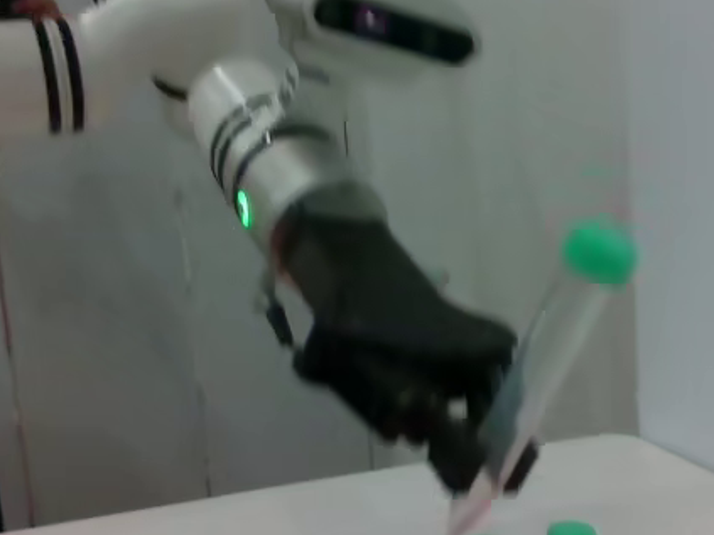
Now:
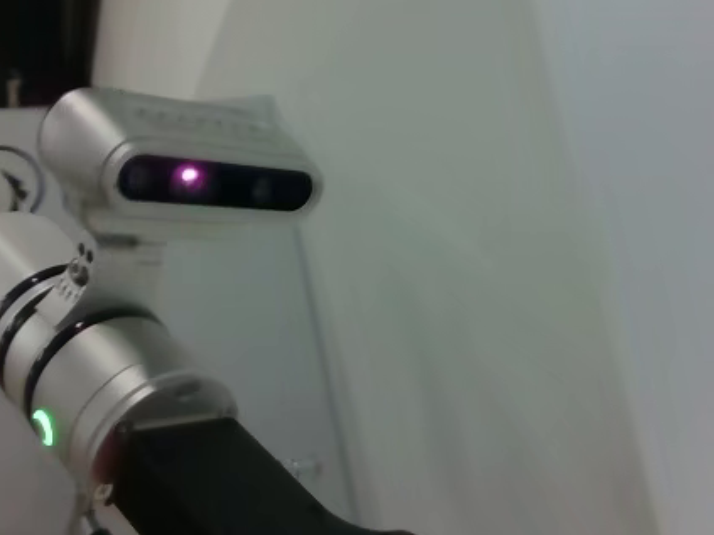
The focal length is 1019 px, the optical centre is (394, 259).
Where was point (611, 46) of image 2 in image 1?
out of view
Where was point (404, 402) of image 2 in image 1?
[416, 127]
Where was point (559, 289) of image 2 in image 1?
[583, 39]
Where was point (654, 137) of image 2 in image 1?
out of view
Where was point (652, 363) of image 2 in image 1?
[657, 121]
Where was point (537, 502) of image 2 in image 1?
[527, 232]
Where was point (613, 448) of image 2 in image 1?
[605, 193]
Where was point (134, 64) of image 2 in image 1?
out of view
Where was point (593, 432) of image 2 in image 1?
[590, 177]
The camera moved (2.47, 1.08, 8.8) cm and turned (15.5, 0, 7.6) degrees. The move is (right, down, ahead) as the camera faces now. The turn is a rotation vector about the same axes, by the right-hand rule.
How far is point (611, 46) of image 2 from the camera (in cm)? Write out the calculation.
Match in image 1: out of view, so can't triangulate
Estimated depth ≈ 79.2 cm
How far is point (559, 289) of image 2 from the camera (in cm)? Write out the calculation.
Match in image 1: (583, 39)
Lens distortion: small
Corrected for the turn = (583, 39) rotated by (-15.5, 0, -7.6) degrees = (567, 295)
Shift in x = 567 − 559 = 8 px, too small to triangulate
Estimated depth ≈ 122.3 cm
